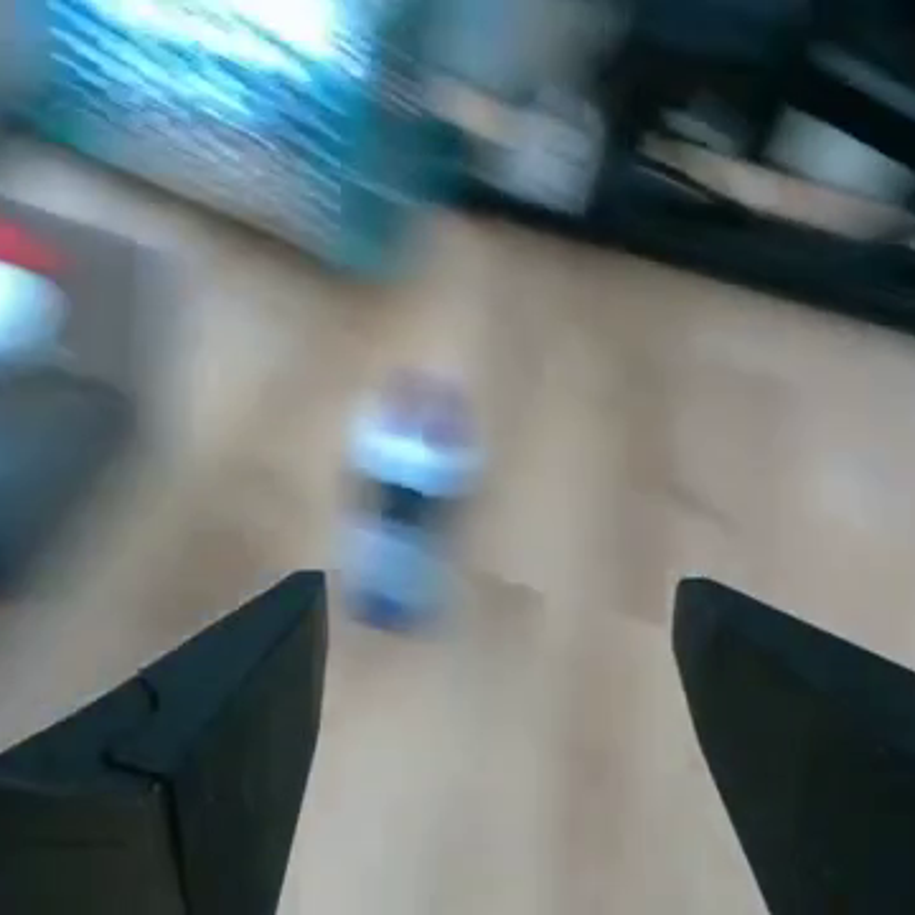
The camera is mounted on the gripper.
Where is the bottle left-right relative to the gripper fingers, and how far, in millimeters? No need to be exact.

left by 16mm

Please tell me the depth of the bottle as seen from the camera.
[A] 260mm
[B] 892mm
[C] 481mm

[A]

